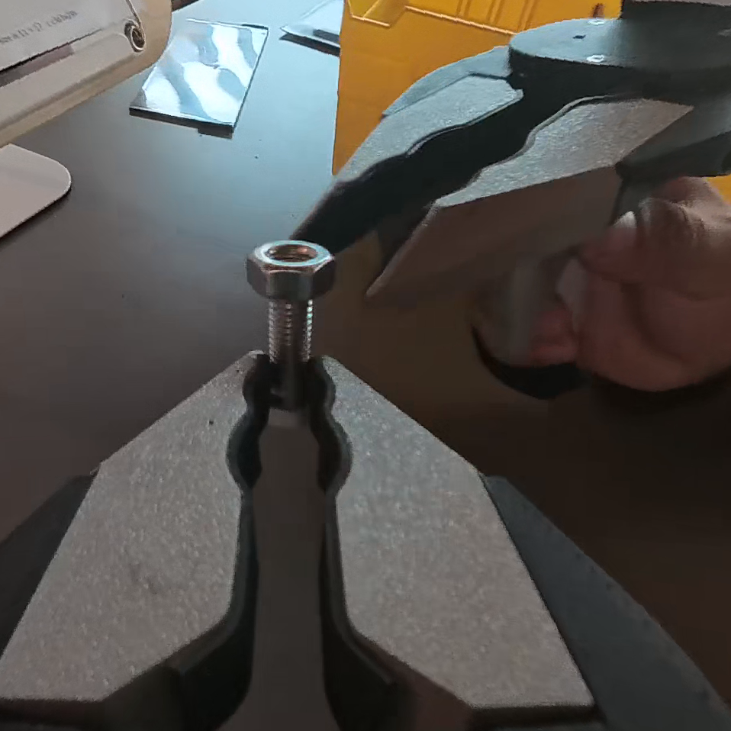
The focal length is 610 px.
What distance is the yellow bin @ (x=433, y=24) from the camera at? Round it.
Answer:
33 centimetres.
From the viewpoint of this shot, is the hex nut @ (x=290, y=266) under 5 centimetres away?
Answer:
No.
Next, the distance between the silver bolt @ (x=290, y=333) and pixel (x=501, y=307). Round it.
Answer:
7 centimetres.
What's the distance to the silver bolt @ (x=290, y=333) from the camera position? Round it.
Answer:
13 centimetres.
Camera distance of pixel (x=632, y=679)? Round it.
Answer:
7 centimetres.
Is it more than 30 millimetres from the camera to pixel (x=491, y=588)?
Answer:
Yes.
